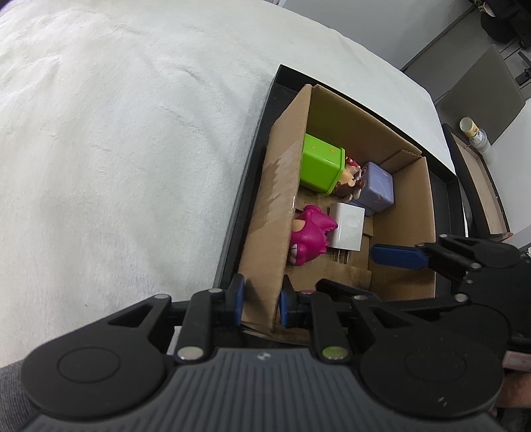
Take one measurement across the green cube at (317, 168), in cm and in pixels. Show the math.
Real span ≈ 4.8 cm
Edges: (309, 188), (328, 143)
Span in pixels = √((328 − 309)² + (188 − 143)²) = 49 px
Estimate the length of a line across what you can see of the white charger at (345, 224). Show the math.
Real span ≈ 4.6 cm
Edges: (343, 249), (347, 204)
Span in pixels = √((347 − 343)² + (249 − 204)²) = 45 px
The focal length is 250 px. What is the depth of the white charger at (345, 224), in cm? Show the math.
Distance = focal length × real span / span in pixels = 250 × 4.6 / 45 = 25.6 cm
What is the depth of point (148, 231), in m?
0.200
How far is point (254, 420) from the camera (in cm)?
3.8
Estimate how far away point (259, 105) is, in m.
0.291
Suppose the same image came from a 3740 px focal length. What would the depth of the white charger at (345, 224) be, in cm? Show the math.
Distance = focal length × real span / span in pixels = 3740 × 4.6 / 45 = 382.3 cm
